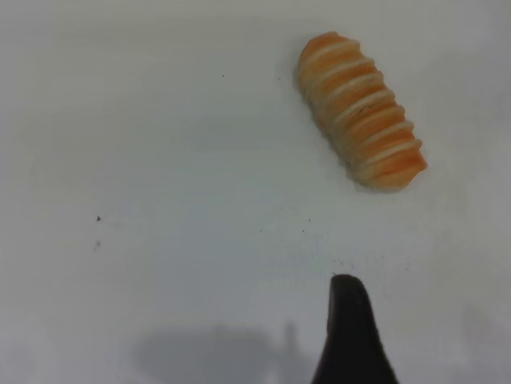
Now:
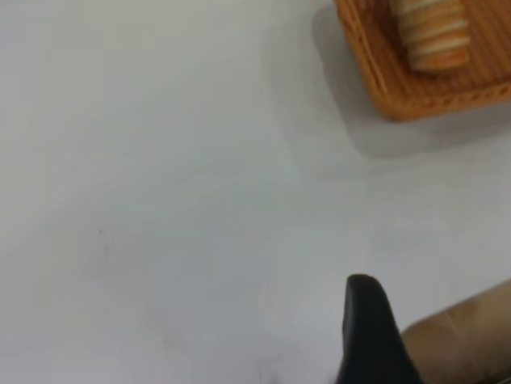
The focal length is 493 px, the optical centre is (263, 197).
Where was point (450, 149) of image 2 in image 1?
out of view
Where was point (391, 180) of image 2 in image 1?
[457, 289]
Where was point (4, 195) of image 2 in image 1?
[5, 126]
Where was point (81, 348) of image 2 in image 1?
[25, 347]
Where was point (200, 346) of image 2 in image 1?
out of view
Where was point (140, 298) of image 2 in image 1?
[117, 315]
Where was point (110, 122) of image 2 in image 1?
[160, 89]
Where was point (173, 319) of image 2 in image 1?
[145, 356]
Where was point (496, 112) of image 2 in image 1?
out of view
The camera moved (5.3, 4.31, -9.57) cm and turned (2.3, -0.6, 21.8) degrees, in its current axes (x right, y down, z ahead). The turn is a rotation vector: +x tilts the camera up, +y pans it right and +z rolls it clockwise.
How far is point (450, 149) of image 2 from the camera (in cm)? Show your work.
In image 1: out of view, so can't triangulate
Estimated depth ≈ 50.4 cm
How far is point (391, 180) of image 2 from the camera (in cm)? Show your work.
In image 1: (457, 289)
Lens distortion: small
With the camera's turn undone = (457, 289) rotated by (-2.3, 0.6, -21.8) degrees = (488, 229)
Disparity in x = 488 - 391 = 97 px
Pixels from centre = 488 - 263 = 225 px
Depth = (focal length * move right - pixels from centre * move ahead) / disparity = (493 * 5.3 - 225 * (-9.57)) / 97 = (2612.9 - (-2153.25)) / 97 = 4766.15 / 97 = 49.1 cm
